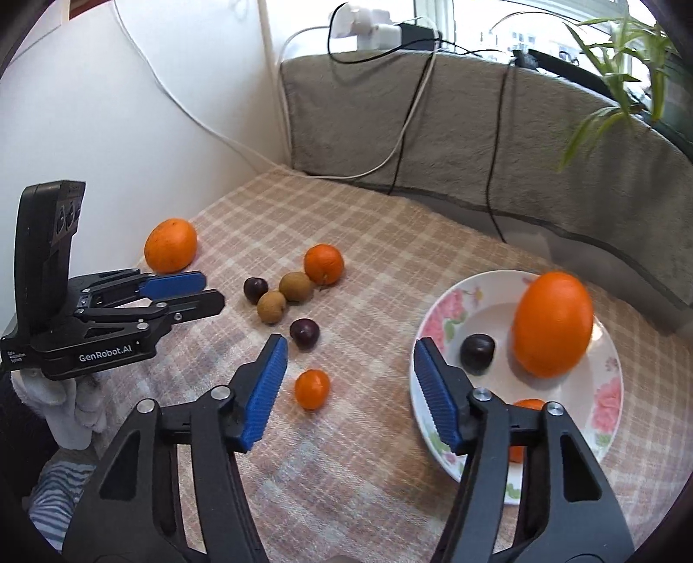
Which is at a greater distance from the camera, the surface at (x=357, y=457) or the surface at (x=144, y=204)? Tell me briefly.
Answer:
The surface at (x=144, y=204) is further away.
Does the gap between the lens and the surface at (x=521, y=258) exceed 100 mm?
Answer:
yes
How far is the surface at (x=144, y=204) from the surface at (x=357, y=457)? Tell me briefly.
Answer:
I get 391 mm.
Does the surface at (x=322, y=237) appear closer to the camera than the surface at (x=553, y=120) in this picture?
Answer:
no
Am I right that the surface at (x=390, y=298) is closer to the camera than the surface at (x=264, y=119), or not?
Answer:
yes
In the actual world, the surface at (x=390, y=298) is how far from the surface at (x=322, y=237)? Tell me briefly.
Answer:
112 mm
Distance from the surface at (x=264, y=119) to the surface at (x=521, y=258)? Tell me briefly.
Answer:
My estimate is 432 mm.
